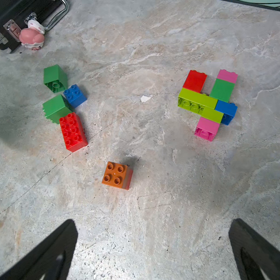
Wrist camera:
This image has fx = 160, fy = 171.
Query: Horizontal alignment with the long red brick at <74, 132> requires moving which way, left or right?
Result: Left.
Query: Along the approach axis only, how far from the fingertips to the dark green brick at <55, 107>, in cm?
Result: 22 cm.
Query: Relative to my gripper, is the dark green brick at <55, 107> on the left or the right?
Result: Left.
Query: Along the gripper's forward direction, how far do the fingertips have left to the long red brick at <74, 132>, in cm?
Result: 19 cm.
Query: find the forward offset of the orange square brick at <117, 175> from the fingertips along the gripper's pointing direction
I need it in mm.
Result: 120 mm.
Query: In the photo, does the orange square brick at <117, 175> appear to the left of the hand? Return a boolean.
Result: True
